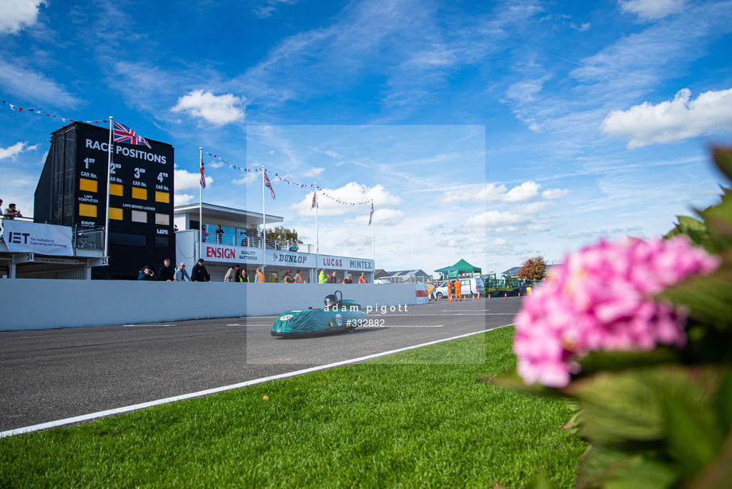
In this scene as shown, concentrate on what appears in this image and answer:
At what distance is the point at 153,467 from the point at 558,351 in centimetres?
259

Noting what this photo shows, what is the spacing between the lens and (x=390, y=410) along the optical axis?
3.43 meters

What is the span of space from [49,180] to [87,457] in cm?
2848

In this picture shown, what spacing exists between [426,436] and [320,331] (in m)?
7.34

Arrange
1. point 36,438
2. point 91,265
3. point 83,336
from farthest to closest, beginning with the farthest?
point 91,265, point 83,336, point 36,438

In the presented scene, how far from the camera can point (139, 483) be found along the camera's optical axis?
2.27 metres

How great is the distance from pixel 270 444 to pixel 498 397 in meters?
1.93

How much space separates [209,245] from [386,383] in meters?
29.4

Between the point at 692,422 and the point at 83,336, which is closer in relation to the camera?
the point at 692,422

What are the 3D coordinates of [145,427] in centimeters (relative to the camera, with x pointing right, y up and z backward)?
(-154, -127, -317)

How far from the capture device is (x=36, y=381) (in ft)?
16.8

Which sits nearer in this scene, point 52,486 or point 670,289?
point 670,289

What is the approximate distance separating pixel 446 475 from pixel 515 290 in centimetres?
4443

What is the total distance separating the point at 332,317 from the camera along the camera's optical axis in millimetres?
10250

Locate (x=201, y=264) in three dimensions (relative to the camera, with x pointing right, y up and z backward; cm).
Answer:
(-619, -76, -1717)

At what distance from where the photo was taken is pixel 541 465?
2203 millimetres

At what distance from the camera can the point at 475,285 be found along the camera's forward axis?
39.8m

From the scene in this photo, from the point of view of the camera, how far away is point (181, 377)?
529 cm

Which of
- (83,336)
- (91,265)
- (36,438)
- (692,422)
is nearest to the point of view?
(692,422)

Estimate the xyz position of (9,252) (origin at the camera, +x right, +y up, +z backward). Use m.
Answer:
(-14.82, -0.31, -18.97)

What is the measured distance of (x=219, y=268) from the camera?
35531mm

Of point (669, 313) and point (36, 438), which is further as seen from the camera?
point (36, 438)

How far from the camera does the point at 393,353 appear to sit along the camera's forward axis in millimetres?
6598
